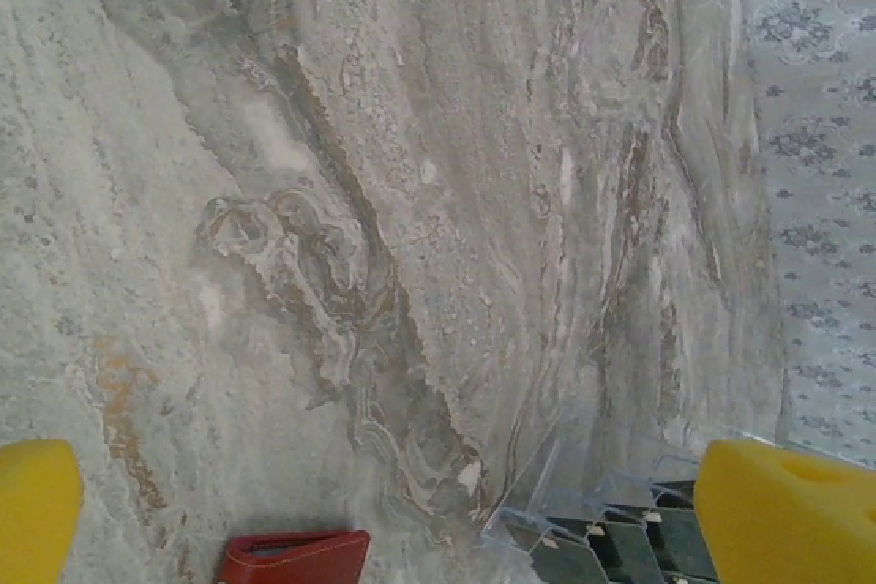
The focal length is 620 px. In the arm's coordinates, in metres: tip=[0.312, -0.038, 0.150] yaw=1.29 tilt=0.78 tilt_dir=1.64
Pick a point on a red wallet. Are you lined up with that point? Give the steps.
Red wallet: at (284, 576)
Where the gripper would land if lowered straight down: (86, 290)
Gap right in the image ≈ 0.060 m
Gap up in the image ≈ -0.129 m
Image right, in the arm's axes = (cos(yaw), sin(yaw)) = (cos(1.29), sin(1.29)) = (0.277, 0.961)
Image up, in the arm's axes = (-sin(yaw), cos(yaw)) = (-0.961, 0.277)
Move = gap right × image right + gap up × image up = 0.060 × (0.277, 0.961) + (-0.129) × (-0.961, 0.277) = (0.141, 0.022) m
New position = tip + move = (0.312, -0.038) + (0.141, 0.022) = (0.453, -0.016) m
Distance to move = √(0.141² + 0.022²) = 0.143 m
Lined up (within 0.02 m)? 0.143 ≥ 0.02, so no
